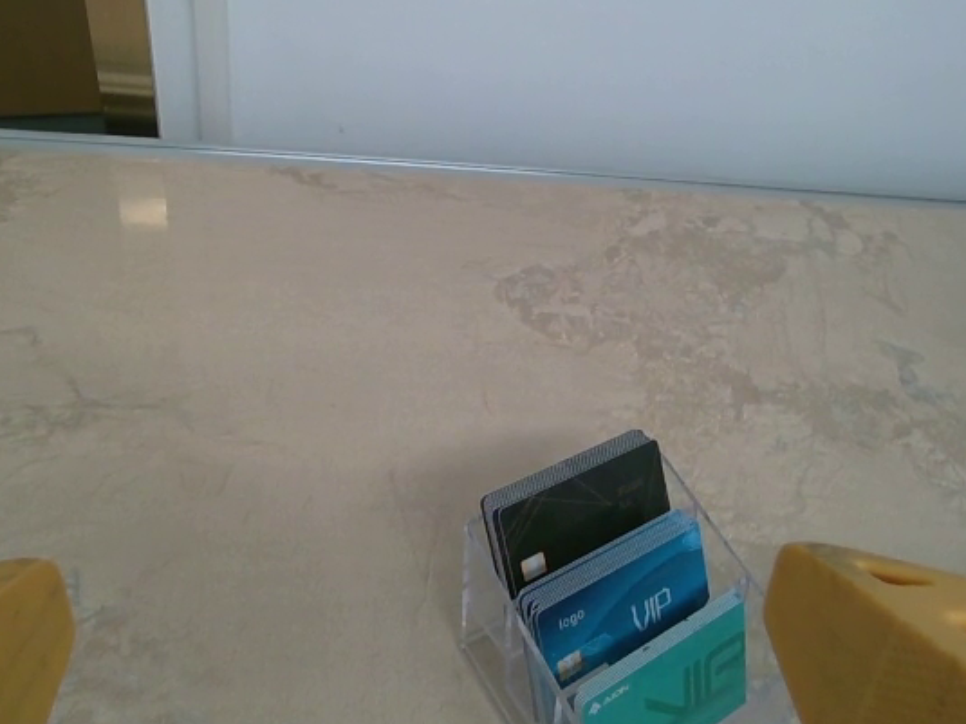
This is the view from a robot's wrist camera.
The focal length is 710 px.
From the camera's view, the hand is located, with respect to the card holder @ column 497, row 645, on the left.
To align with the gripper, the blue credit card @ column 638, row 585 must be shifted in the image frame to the left.
